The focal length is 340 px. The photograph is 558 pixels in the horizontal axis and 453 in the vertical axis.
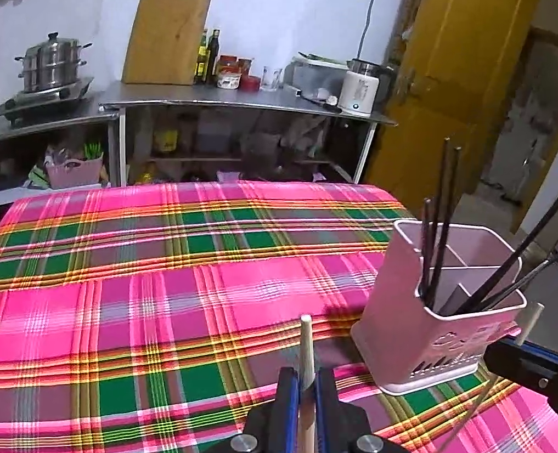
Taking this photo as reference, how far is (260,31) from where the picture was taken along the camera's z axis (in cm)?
143.1

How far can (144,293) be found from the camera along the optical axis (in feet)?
1.151

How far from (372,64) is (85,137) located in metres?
1.130

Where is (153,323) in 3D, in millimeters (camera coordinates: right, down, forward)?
(-127, 93, 313)

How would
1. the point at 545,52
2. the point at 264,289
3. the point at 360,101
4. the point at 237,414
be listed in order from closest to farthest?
the point at 237,414 → the point at 264,289 → the point at 360,101 → the point at 545,52

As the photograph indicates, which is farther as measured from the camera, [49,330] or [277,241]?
[277,241]

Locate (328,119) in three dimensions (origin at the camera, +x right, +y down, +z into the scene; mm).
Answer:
(253, -583, 1750)

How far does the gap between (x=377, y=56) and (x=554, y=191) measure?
6.562 ft

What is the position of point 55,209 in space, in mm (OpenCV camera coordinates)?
(-369, -45, 469)

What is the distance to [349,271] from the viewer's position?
0.442 m

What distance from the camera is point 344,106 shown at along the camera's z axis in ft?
4.379

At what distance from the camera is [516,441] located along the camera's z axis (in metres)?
0.240

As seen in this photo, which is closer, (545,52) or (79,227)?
(79,227)

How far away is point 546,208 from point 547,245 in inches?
13.13

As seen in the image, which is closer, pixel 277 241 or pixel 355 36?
pixel 277 241

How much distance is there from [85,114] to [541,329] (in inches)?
70.81

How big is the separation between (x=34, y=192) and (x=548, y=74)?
164.38 inches

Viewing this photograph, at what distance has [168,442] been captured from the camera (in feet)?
0.711

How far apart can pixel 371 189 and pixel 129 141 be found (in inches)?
43.58

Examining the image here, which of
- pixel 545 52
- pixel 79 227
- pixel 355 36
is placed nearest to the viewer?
pixel 79 227

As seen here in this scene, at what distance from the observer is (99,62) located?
4.122ft

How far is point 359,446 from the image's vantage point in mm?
67

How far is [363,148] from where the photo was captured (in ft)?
4.779
